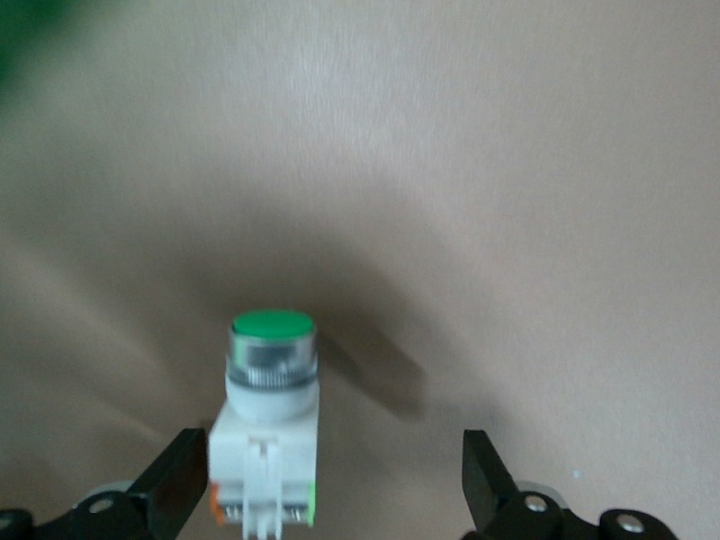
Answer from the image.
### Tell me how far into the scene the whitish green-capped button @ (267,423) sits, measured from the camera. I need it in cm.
12cm

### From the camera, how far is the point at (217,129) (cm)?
14cm

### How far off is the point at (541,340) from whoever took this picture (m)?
0.16m

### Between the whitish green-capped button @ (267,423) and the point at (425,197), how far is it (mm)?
85mm

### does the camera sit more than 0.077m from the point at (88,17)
yes

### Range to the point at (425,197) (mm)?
145mm

